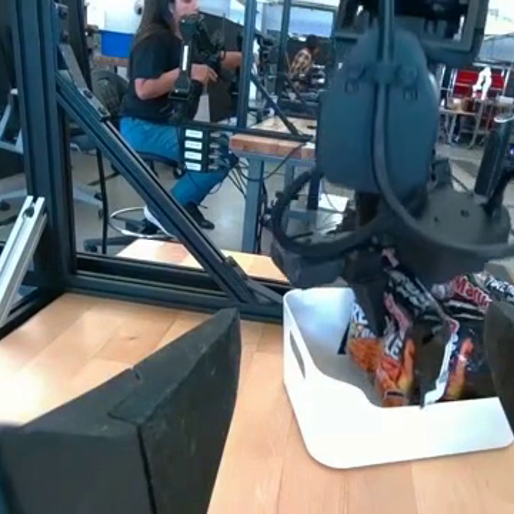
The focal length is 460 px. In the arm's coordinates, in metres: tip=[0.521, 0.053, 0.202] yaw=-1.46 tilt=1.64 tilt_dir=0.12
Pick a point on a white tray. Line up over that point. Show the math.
White tray: pixel (361, 434)
Where the gripper would land: below the image
Gap right in the image ≈ 0.043 m
Gap up in the image ≈ 0.164 m
Image right, in the arm's axes = (cos(yaw), sin(yaw)) = (cos(-1.46), sin(-1.46)) = (0.111, -0.994)
Image up, in the arm's axes = (-sin(yaw), cos(yaw)) = (0.994, 0.111)
Move = gap right × image right + gap up × image up = 0.043 × (0.111, -0.994) + 0.164 × (0.994, 0.111) = (0.168, -0.025) m
Goal = tip + move = (0.521, 0.053) + (0.168, -0.025) = (0.689, 0.028) m
Distance to move = √(0.168² + (-0.025)²) = 0.170 m
Lined up before moving (within 0.02 m)? 0.170 ≥ 0.02, so no
